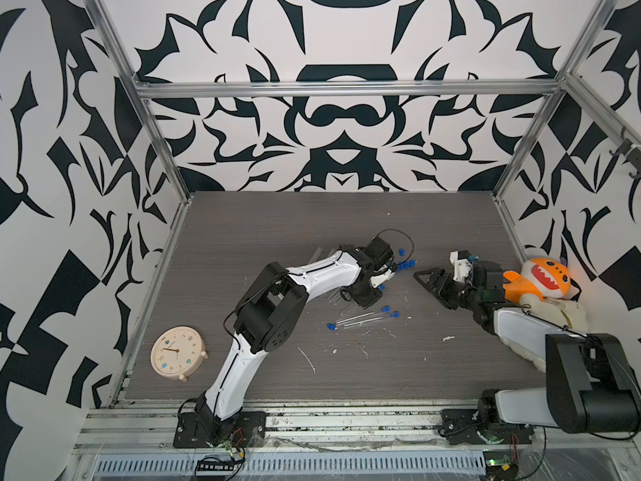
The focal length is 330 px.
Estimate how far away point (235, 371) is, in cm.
59.2
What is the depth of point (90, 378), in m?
0.78
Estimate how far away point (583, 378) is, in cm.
44.5
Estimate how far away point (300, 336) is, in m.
0.90
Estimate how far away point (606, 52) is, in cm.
82.1
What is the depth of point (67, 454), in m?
0.72
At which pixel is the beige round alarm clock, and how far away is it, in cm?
(178, 352), 83.8 cm
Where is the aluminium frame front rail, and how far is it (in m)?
(102, 428), 0.763 m
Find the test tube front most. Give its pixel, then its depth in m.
(395, 314), 0.930 m
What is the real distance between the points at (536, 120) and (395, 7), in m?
0.57
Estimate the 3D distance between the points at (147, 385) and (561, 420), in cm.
86.0
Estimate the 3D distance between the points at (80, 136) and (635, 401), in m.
1.11
